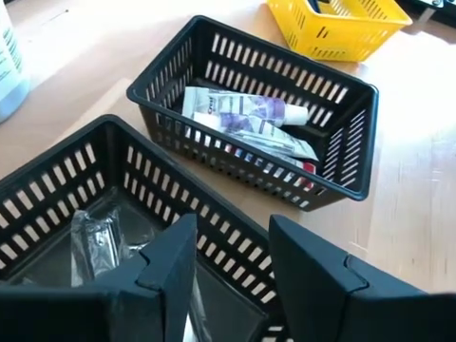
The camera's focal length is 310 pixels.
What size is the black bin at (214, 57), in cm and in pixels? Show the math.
Physical span ≈ 15.4 cm
Opposite edges: (149, 65), (371, 162)
Span in pixels = √((371 − 149)² + (162 − 65)²) = 242 px
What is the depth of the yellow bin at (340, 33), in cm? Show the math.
Physical span ≈ 11.4 cm
Opposite edges: (281, 30), (397, 30)
Span in pixels = 397 − 281 = 116 px
Distance from the camera = focal length × physical span ÷ span in pixels = 310 × 11.4 ÷ 116 = 30.5 cm
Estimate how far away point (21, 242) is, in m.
0.164
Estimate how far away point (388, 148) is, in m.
0.277
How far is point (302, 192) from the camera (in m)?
0.198
